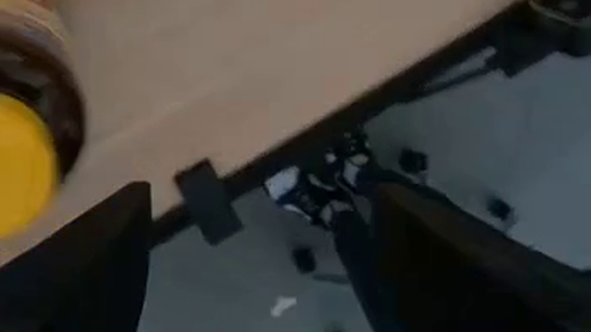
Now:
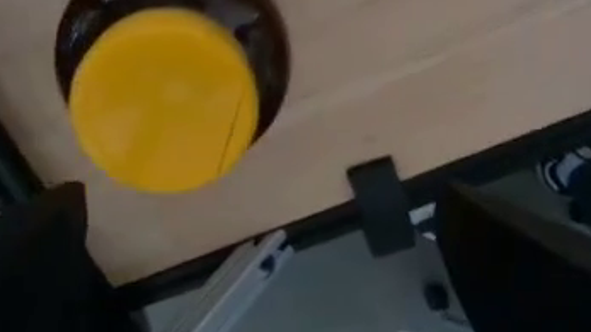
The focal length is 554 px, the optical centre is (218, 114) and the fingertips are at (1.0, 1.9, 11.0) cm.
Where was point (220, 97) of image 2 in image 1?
[21, 155]
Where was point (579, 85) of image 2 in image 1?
[346, 78]
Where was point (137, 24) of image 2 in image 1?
out of view
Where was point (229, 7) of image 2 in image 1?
[24, 76]
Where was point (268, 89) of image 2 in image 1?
[65, 137]
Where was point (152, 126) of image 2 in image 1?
out of view
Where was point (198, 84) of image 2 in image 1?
[1, 147]
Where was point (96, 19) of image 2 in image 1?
out of view
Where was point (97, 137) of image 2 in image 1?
out of view
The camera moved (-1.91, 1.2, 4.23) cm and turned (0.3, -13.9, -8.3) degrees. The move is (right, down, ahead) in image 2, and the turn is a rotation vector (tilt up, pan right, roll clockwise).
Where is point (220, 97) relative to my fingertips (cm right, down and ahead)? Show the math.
Match in image 1: (21, 155)
Lens distortion: small
With the camera's turn undone = (21, 155) rotated by (-0.3, 13.9, 8.3) degrees = (159, 138)
Parallax in x = 159 - 220 = -61 px
Pixels from centre = 159 - 218 = -59 px
Depth = (focal length * move right - pixels from centre * move ahead) / parallax = (554 * (-1.91) - (-59) * 4.23) / (-61) = (-1058.14 - (-249.57)) / (-61) = -808.57 / (-61) = 13.3 cm
Right of the camera = (x - centre x) * depth / focal length = (220 - 218) * 13.3 / 554 = 0.0 cm
Down from the camera = (y - centre y) * depth / focal length = (97 - 114) * 13.3 / 554 = -0.4 cm
Offset = (right, down, depth) - fingertips = (0.0, -0.4, 13.3) - (1.0, 1.9, 11.0) = (-1.0, -2.3, 2.3) cm
Would the fingertips close on that exact spot? no
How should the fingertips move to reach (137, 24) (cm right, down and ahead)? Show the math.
Match in image 1: out of view, so can't triangulate
Estimated depth ≈ 12.9 cm
Right of the camera = (x - centre x) * depth / focal length = (137 - 218) * 12.9 / 554 = -1.9 cm
Down from the camera = (y - centre y) * depth / focal length = (24 - 114) * 12.9 / 554 = -2.1 cm
Offset = (right, down, depth) - fingertips = (-1.9, -2.1, 12.9) - (1.0, 1.9, 11.0) = (-2.9, -4.0, 1.9) cm
Would the fingertips close on that exact spot? no
